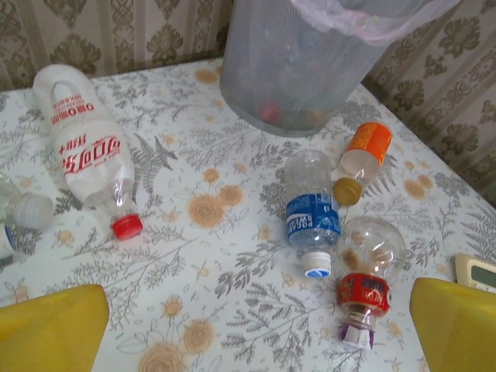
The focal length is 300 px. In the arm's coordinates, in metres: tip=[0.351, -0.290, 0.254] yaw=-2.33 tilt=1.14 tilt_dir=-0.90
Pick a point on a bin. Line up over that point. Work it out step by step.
Bin: pixel (310, 69)
Going straight down, the gripper lands: below the image
Offset right in the image ≈ 0.105 m
Offset up in the image ≈ 0.323 m
Image right, in the arm's axes = (cos(yaw), sin(yaw)) = (cos(-2.33), sin(-2.33)) = (-0.688, -0.725)
Image up, in the arm's axes = (-sin(yaw), cos(yaw)) = (0.725, -0.688)
Move = offset right × image right + offset up × image up = 0.105 × (-0.688, -0.725) + 0.323 × (0.725, -0.688) = (0.162, -0.298) m
New position = tip + move = (0.351, -0.290) + (0.162, -0.298) = (0.513, -0.588) m
Length of the move = √(0.162² + (-0.298)²) = 0.339 m
Already lined up (within 0.02 m)? 0.339 ≥ 0.02, so no
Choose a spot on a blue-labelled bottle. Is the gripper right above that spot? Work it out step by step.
Blue-labelled bottle: pixel (311, 213)
Going straight down, the gripper lands: below the image
Offset right in the image ≈ 0.120 m
Offset up in the image ≈ 0.158 m
Image right, in the arm's axes = (cos(yaw), sin(yaw)) = (cos(-2.33), sin(-2.33)) = (-0.688, -0.725)
Image up, in the arm's axes = (-sin(yaw), cos(yaw)) = (0.725, -0.688)
Move = offset right × image right + offset up × image up = 0.120 × (-0.688, -0.725) + 0.158 × (0.725, -0.688) = (0.032, -0.196) m
New position = tip + move = (0.351, -0.290) + (0.032, -0.196) = (0.383, -0.486) m
Length of the move = √(0.032² + (-0.196)²) = 0.199 m
Lined up (within 0.02 m)? 0.199 ≥ 0.02, so no
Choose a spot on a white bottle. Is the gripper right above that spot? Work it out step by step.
White bottle: pixel (85, 151)
Going straight down, the gripper lands: below the image
Offset right in the image ≈ -0.136 m
Offset up in the image ≈ 0.202 m
Image right, in the arm's axes = (cos(yaw), sin(yaw)) = (cos(-2.33), sin(-2.33)) = (-0.688, -0.725)
Image up, in the arm's axes = (-sin(yaw), cos(yaw)) = (0.725, -0.688)
Move = offset right × image right + offset up × image up = -0.136 × (-0.688, -0.725) + 0.202 × (0.725, -0.688) = (0.240, -0.040) m
New position = tip + move = (0.351, -0.290) + (0.240, -0.040) = (0.591, -0.330) m
Length of the move = √(0.240² + (-0.040)²) = 0.243 m
Lined up (within 0.02 m)? 0.243 ≥ 0.02, so no
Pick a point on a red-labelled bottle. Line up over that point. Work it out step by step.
Red-labelled bottle: pixel (363, 267)
Going straight down, the gripper lands: below the image
Offset right in the image ≈ 0.192 m
Offset up in the image ≈ 0.111 m
Image right, in the arm's axes = (cos(yaw), sin(yaw)) = (cos(-2.33), sin(-2.33)) = (-0.688, -0.725)
Image up, in the arm's axes = (-sin(yaw), cos(yaw)) = (0.725, -0.688)
Move = offset right × image right + offset up × image up = 0.192 × (-0.688, -0.725) + 0.111 × (0.725, -0.688) = (-0.052, -0.216) m
New position = tip + move = (0.351, -0.290) + (-0.052, -0.216) = (0.299, -0.506) m
Length of the move = √((-0.052)² + (-0.216)²) = 0.222 m
Already lined up (within 0.02 m)? 0.222 ≥ 0.02, so no
